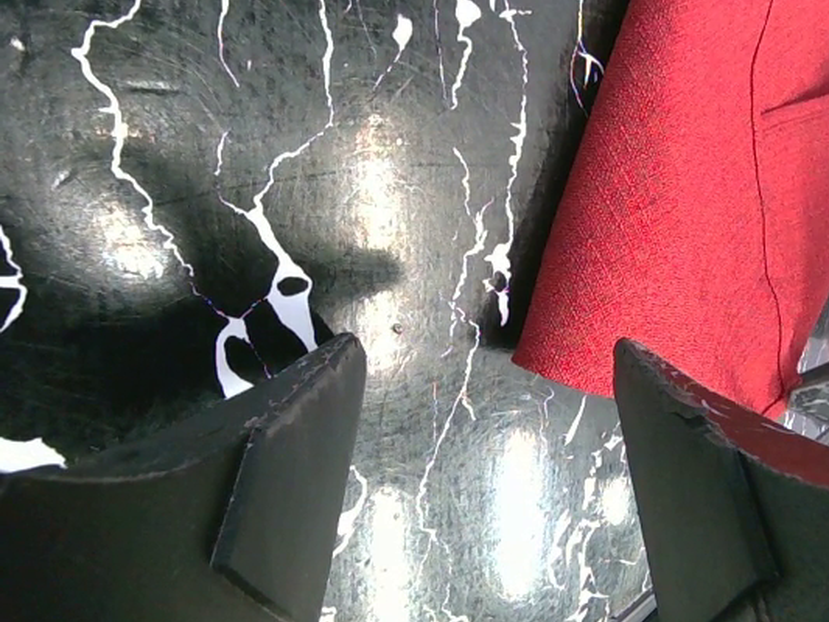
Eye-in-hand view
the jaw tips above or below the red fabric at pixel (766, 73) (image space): Below.
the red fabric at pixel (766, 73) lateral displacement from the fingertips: Right 115 mm.
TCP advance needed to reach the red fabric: 150 mm.
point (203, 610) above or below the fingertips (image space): Below.
